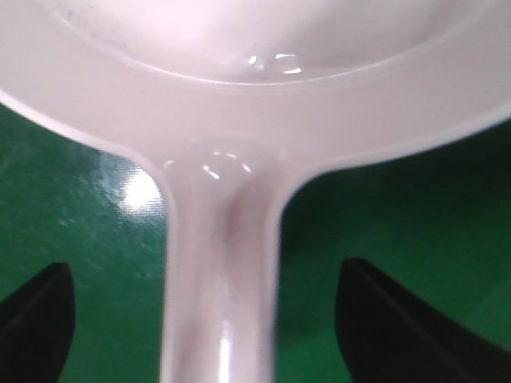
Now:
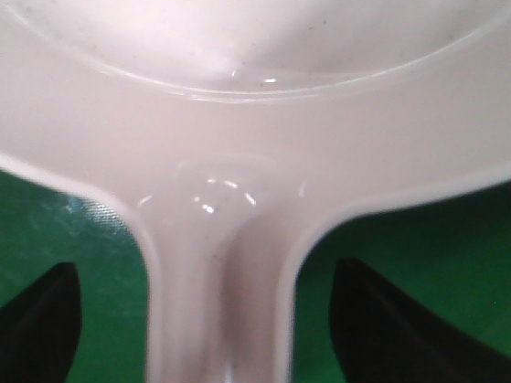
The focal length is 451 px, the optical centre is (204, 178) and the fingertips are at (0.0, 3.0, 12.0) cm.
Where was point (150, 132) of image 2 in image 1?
[173, 114]
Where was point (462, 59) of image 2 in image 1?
[434, 56]
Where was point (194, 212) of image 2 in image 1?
[203, 176]
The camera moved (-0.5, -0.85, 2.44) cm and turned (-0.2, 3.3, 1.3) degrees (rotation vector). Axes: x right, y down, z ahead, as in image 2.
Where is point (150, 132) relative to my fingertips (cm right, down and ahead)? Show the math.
Same point in image 1: (173, 114)
Lens distortion: small
Without the rotation = (173, 114) rotated by (0.2, -3.3, -1.3) degrees = (145, 113)
Disparity in y = 113 - 132 = -19 px
Pixels from centre = 113 - 178 = -65 px
Depth = (focal length · move down - pixels from centre · move ahead) / disparity = (451 · (-0.85) - (-65) · 2.44) / (-19) = (-383.35 - (-158.6)) / (-19) = -224.75 / (-19) = 11.8 cm
Right of the camera = (x - centre x) · depth / focal length = (150 - 204) · 11.8 / 451 = -1.4 cm
Down from the camera = (y - centre y) · depth / focal length = (132 - 178) · 11.8 / 451 = -1.2 cm
From the fingertips = (right, down, depth) - fingertips = (-1.4, -1.2, 11.8) - (0.0, 3.0, 12.0) = (-1.4, -4.2, -0.2) cm
Would closing now pinch that exact spot? no
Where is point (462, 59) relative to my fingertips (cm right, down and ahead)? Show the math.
Same point in image 1: (434, 56)
Lens distortion: small
Without the rotation = (434, 56) rotated by (0.2, -3.3, -1.3) degrees = (400, 53)
Disparity in x = 400 - 462 = -62 px
Pixels from centre = 400 - 204 = 196 px
Depth = (focal length · move right - pixels from centre · move ahead) / disparity = (451 · (-0.5) - 196 · 2.44) / (-62) = (-225.5 - 478.24) / (-62) = -703.74 / (-62) = 11.4 cm
Right of the camera = (x - centre x) · depth / focal length = (462 - 204) · 11.4 / 451 = 6.5 cm
Down from the camera = (y - centre y) · depth / focal length = (59 - 178) · 11.4 / 451 = -3.0 cm
From the fingertips = (right, down, depth) - fingertips = (6.5, -3.0, 11.4) - (0.0, 3.0, 12.0) = (6.5, -6.0, -0.6) cm
Would closing now pinch that exact spot? no
